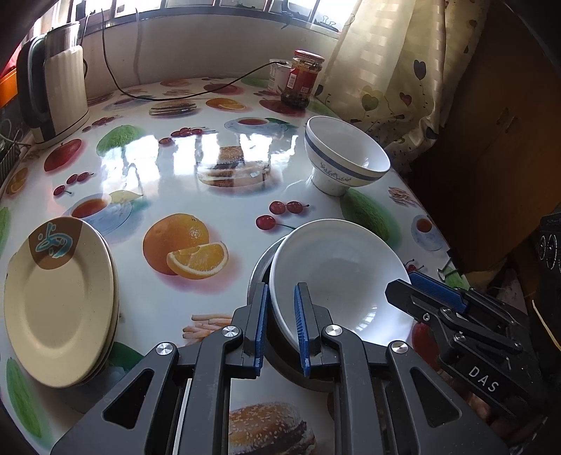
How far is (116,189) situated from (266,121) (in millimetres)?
272

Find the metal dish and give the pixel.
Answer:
[259, 266]

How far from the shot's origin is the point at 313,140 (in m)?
0.21

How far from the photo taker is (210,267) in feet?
0.58

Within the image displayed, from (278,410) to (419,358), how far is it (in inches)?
4.84

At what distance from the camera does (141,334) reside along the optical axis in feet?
0.42

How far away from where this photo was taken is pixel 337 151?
262 millimetres

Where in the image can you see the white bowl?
(342, 280)

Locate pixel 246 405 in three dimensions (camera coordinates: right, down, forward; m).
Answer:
(-0.024, 0.127, 0.121)

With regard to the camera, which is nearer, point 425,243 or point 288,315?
point 288,315

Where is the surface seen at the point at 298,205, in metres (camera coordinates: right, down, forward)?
(0.023, -0.033, 0.245)

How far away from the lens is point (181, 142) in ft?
0.86

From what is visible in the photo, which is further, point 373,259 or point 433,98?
point 433,98

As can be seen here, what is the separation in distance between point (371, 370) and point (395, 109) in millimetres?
698

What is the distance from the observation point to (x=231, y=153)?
0.27 metres

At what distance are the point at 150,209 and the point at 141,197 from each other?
2.2cm

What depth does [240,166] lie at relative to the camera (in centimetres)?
25.9

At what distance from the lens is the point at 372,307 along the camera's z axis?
0.15 meters

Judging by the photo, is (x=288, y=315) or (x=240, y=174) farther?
(x=240, y=174)
